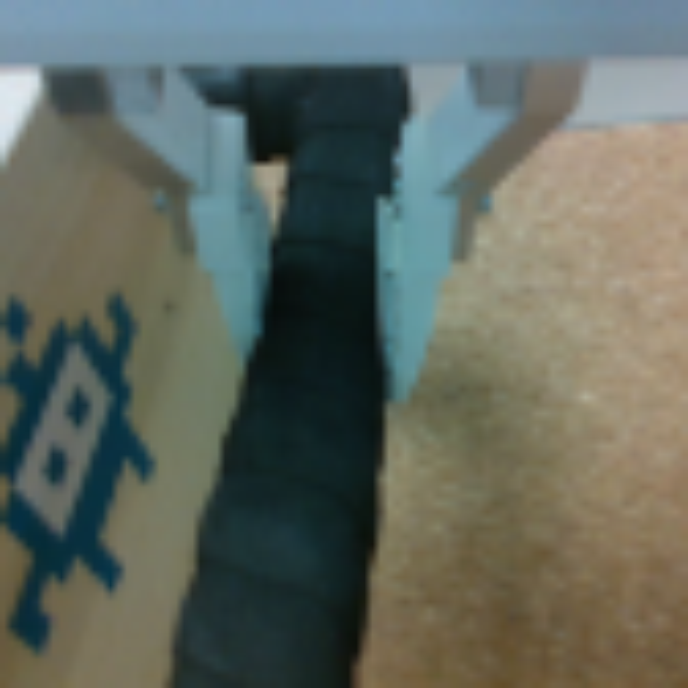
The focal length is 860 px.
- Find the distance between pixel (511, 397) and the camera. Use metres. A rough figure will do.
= 0.34
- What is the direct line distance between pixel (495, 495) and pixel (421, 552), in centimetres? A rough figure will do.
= 3
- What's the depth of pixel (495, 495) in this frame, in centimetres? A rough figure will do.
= 31
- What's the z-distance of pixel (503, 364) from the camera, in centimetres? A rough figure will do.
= 35
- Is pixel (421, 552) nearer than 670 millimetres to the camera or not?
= yes
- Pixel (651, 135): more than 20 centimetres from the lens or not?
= yes
